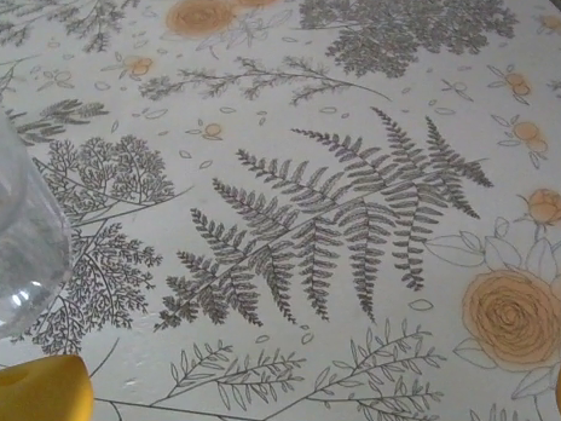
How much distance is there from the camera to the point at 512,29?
0.878ft

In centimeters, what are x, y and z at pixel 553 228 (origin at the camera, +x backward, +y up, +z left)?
(-19.8, -0.8, -12.0)

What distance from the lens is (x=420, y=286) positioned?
0.615 ft

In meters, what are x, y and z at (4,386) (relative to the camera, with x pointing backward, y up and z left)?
(-0.082, -0.029, 0.045)

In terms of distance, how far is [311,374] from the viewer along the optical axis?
17.3 centimetres

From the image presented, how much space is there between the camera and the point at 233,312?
0.187 meters

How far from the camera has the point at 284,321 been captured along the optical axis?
184 millimetres

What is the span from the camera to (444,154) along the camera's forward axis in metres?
0.222

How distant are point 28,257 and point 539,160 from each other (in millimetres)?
220

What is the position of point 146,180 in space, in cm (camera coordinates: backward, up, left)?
(-22.3, 1.4, 6.1)

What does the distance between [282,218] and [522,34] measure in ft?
0.615

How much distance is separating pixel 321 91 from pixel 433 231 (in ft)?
0.318

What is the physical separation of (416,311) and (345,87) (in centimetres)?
12.5

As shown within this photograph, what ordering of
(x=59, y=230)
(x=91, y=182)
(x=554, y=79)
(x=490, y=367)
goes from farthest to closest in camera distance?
(x=554, y=79)
(x=91, y=182)
(x=59, y=230)
(x=490, y=367)

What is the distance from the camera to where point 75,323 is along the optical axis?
0.189 meters

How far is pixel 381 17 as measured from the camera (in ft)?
0.913

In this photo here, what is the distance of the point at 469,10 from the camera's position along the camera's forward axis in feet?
0.913

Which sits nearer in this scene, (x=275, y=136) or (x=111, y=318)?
(x=111, y=318)

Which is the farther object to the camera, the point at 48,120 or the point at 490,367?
the point at 48,120

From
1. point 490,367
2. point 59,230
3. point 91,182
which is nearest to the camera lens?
point 490,367

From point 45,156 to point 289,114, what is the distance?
11.9 centimetres

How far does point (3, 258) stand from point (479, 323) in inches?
6.62

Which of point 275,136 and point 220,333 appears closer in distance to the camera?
point 220,333
